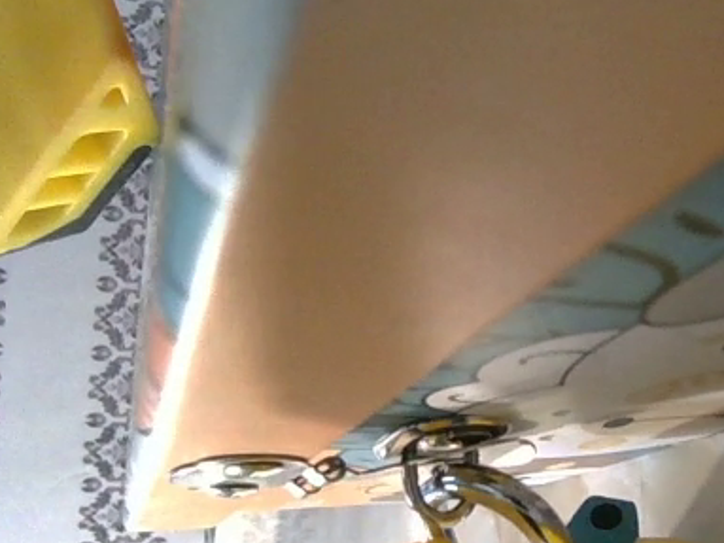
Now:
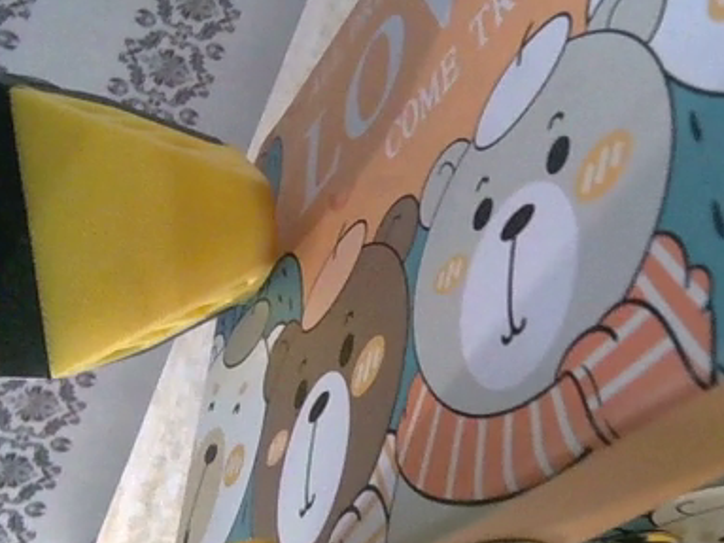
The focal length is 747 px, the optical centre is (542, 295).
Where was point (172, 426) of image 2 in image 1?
hidden
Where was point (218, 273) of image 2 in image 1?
[77, 96]
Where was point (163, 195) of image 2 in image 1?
[1, 27]
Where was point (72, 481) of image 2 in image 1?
hidden
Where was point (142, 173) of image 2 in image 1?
out of view
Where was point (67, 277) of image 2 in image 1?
out of view
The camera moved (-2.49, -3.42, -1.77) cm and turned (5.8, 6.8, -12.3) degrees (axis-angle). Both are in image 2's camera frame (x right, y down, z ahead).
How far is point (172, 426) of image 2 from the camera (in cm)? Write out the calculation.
Match in image 1: hidden, so can't triangulate
Depth ≈ 49.9 cm
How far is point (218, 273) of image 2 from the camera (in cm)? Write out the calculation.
Match in image 1: (77, 96)
Lens distortion: small
With the camera's turn undone = (77, 96) rotated by (-5.8, -6.8, 12.3) degrees = (11, 54)
Parallax in y = 54 − 273 = -219 px
Pixels from centre = 54 − 295 = -241 px
Depth = (focal length × move down − pixels from centre × move ahead) ÷ parallax = (747 × (-3.42) − (-241) × (-1.77)) ÷ (-219) = (-2554.74 − 426.57) ÷ (-219) = -2981.31 ÷ (-219) = 13.6 cm
